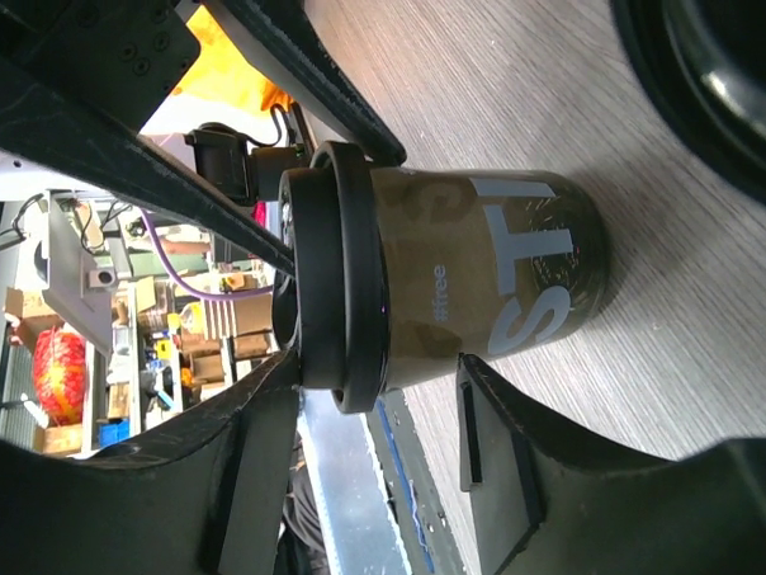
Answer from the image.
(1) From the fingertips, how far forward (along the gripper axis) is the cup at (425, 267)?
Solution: 1.1 cm
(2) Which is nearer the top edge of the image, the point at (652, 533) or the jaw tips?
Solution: the jaw tips
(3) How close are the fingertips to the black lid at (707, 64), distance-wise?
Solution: 11.2 cm
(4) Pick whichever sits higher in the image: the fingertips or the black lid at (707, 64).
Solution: the black lid at (707, 64)
